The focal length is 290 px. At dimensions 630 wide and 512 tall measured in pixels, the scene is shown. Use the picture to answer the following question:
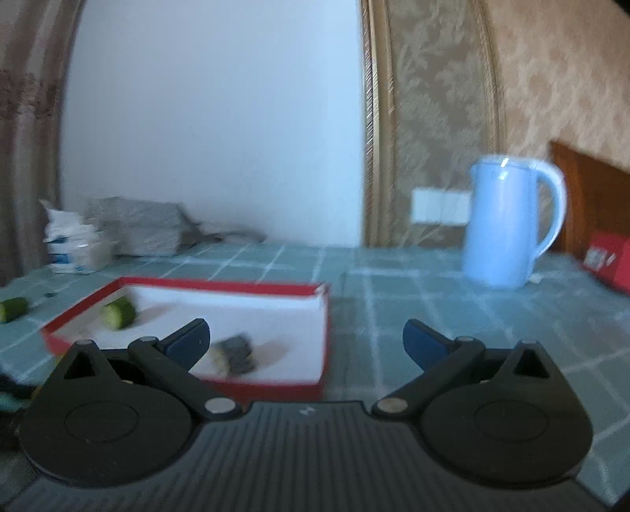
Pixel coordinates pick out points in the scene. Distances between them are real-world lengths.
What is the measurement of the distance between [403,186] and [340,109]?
0.290 m

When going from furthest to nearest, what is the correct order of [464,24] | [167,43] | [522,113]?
1. [167,43]
2. [522,113]
3. [464,24]

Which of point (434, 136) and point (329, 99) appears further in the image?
point (329, 99)

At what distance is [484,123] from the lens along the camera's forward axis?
0.656m

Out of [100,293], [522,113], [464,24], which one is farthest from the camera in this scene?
[522,113]

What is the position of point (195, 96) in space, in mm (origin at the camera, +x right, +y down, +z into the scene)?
(-355, -493, 804)

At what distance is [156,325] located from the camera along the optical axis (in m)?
0.324

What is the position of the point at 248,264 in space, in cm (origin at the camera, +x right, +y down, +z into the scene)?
(-11.2, 2.8, 57.0)

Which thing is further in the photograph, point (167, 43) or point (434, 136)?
point (167, 43)

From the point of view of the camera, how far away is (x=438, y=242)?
29.52 inches

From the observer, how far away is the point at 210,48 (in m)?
0.758

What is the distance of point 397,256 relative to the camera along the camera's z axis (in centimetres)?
62.7

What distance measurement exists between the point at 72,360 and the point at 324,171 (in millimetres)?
816

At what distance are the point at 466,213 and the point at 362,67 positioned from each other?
487 mm

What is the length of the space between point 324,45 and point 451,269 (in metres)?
0.723

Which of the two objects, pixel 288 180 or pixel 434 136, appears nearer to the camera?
pixel 434 136

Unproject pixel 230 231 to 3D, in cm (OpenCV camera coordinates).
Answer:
(-20.2, -5.1, 77.1)

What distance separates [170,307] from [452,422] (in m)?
0.397

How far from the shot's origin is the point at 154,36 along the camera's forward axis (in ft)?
2.473

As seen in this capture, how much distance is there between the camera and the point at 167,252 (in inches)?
23.31

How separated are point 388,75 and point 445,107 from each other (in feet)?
0.579

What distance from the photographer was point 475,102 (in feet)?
2.120

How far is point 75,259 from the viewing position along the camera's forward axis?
1.547 ft
